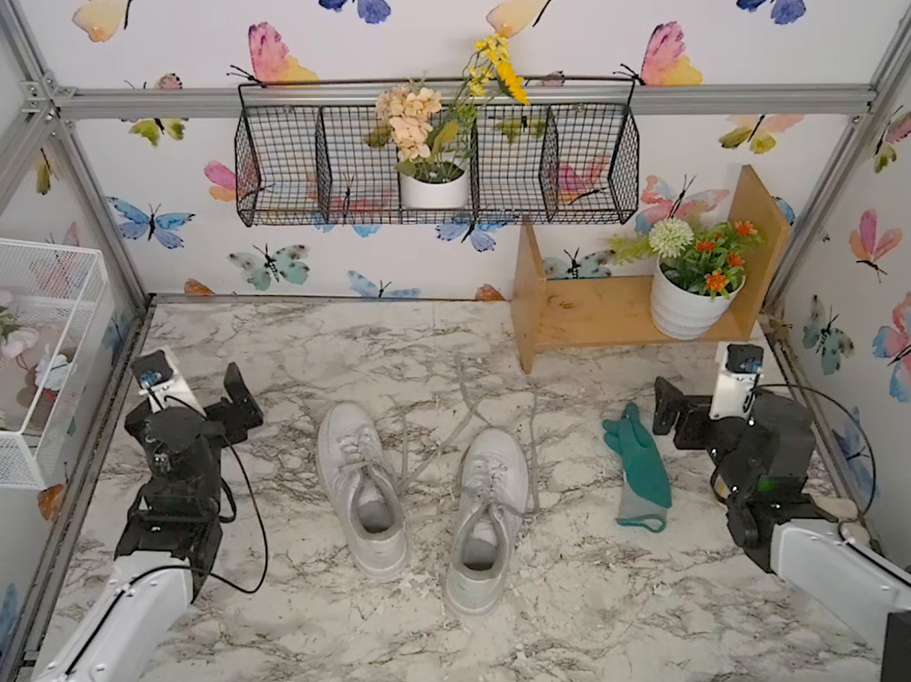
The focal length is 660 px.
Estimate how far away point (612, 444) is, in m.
1.022
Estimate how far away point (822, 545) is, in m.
0.584
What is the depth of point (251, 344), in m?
1.173
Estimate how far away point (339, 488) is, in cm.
91.6
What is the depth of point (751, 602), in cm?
88.1
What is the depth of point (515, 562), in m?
0.915
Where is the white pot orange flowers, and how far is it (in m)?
(698, 270), 0.999 m
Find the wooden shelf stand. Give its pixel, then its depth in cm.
(552, 313), 113.0 cm
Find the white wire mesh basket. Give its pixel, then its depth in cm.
(25, 327), 76.6 cm
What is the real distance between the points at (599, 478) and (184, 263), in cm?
81.2
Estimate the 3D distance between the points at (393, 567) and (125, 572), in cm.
38.6
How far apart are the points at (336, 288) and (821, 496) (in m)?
0.870
